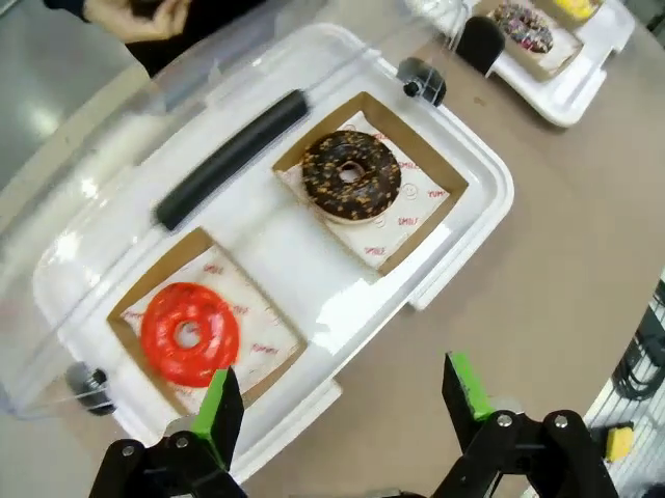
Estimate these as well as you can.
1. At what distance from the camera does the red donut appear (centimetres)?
31.8
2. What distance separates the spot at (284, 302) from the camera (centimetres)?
34.1
